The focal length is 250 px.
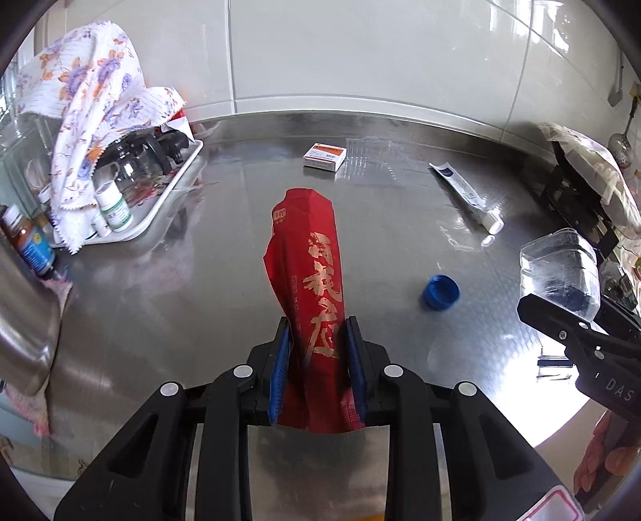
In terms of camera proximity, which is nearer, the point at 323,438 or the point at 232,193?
the point at 323,438

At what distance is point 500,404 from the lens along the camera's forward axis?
13.3cm

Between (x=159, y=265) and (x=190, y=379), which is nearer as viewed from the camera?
(x=190, y=379)

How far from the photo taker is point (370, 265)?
0.723 feet

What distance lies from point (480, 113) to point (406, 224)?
0.371 meters

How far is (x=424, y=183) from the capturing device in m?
0.321

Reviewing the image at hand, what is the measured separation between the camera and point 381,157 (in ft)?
1.192

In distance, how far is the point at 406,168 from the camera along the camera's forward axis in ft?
1.131

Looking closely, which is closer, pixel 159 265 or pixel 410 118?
pixel 159 265

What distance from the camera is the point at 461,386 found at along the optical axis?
63 millimetres

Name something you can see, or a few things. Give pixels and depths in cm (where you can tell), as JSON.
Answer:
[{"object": "floral cloth", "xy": [92, 92]}, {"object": "clear plastic insert", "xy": [372, 160]}, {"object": "small orange-and-white box", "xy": [324, 156], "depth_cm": 31.3}, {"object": "blue bottle cap", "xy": [439, 291], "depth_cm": 19.6}, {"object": "white tray", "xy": [176, 180], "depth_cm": 28.1}, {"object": "red wrapper", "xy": [310, 256], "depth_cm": 12.1}]

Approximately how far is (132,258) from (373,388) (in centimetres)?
27.0

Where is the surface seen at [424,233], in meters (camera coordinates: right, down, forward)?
(0.115, -0.033, 0.251)

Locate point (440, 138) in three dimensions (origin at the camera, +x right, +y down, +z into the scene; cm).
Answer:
(24.3, -25.2, 40.4)

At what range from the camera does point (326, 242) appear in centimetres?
13.2

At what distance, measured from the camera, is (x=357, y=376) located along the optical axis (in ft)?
0.253

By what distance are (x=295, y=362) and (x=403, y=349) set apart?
10.1 cm

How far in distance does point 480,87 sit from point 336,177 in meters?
0.378
